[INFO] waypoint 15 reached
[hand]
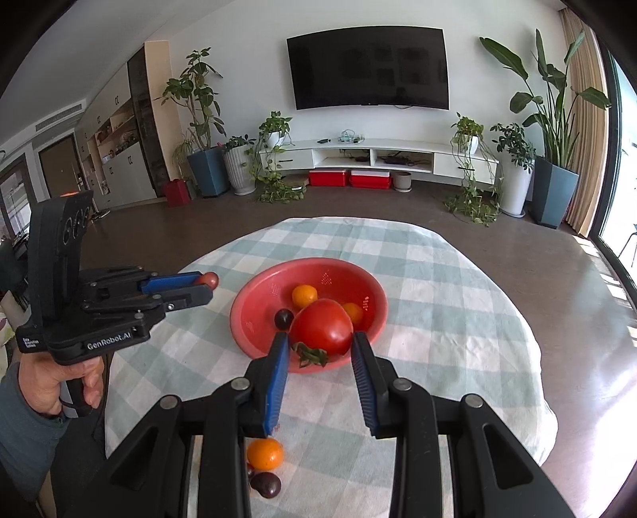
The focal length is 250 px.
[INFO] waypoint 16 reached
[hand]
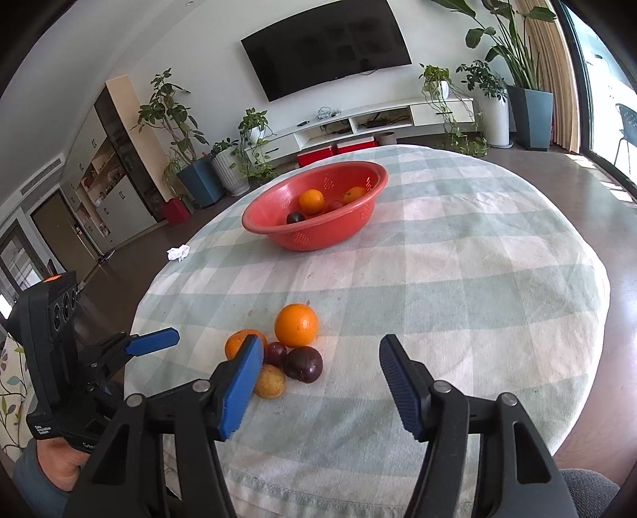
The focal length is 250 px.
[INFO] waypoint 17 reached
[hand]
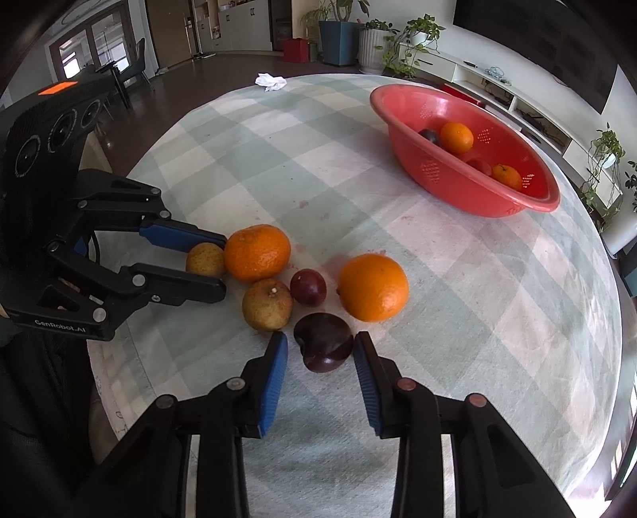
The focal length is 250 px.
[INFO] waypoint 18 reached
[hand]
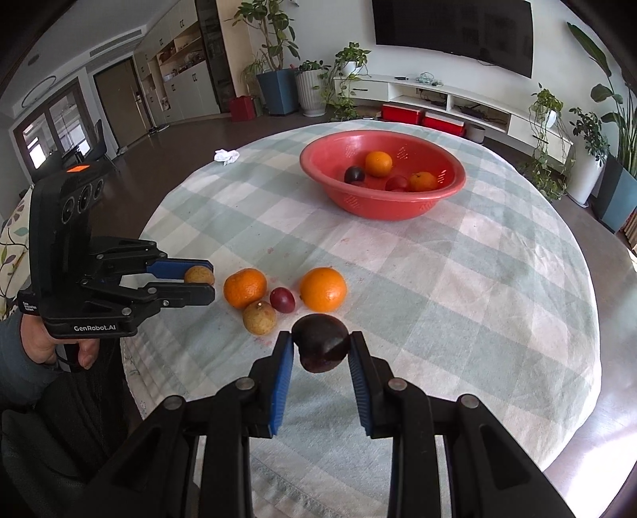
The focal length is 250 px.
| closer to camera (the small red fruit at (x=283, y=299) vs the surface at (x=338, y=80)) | The small red fruit at (x=283, y=299). |
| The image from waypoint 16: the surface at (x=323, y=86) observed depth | 173 cm. |
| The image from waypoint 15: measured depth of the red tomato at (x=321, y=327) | 11 cm. |
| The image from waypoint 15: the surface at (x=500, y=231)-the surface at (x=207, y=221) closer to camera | The surface at (x=500, y=231). |
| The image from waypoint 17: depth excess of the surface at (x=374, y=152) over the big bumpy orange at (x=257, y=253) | 9 cm. |
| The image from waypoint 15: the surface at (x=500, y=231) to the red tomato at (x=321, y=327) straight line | 182 cm. |
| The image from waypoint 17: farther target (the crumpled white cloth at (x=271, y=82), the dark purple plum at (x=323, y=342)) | The crumpled white cloth. |
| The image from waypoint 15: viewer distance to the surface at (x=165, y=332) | 35 cm. |
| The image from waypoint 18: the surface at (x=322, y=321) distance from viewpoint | 12 cm. |
